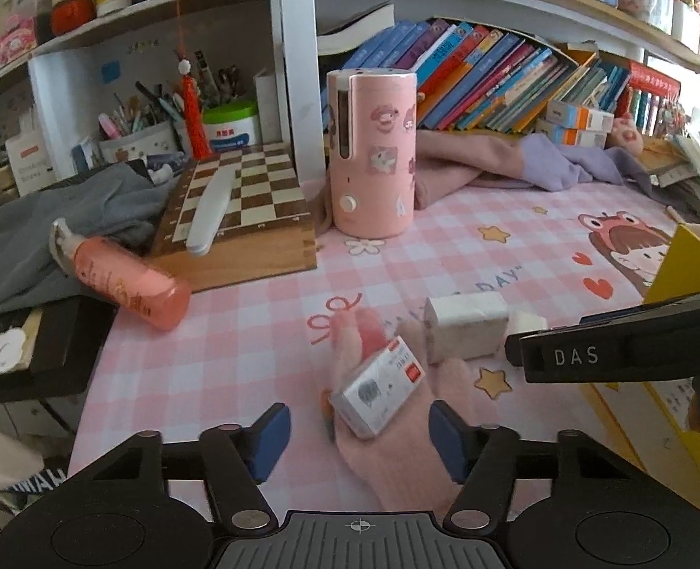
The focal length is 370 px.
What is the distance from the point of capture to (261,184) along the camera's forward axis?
1.278ft

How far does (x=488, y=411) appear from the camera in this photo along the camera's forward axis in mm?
214

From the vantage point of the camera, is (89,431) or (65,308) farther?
(65,308)

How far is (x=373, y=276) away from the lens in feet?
1.077

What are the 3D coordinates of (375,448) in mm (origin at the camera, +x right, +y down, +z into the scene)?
(13, 85, 183)

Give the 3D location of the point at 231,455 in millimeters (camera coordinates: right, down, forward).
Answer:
(-29, 40, 80)

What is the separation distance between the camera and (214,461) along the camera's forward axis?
0.253 feet

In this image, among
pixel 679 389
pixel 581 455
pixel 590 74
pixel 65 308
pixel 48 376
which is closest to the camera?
pixel 581 455

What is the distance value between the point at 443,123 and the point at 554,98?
0.229 meters

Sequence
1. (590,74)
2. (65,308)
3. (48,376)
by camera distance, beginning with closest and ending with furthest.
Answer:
(48,376) → (65,308) → (590,74)

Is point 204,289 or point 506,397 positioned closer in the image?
point 506,397

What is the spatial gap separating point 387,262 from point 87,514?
0.314 m

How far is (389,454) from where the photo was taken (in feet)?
0.584

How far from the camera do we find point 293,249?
0.322 metres

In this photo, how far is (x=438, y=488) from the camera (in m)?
0.161

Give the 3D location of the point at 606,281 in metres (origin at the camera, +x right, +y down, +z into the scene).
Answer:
(0.260, -0.008, 0.317)

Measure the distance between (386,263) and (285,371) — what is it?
145mm

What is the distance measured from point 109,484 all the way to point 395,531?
61 mm

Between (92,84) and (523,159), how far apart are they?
2.585ft

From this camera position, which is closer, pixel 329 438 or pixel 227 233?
pixel 329 438

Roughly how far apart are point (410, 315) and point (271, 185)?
20.9 centimetres

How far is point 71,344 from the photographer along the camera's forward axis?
26.1 centimetres

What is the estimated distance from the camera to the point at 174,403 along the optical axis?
8.93 inches
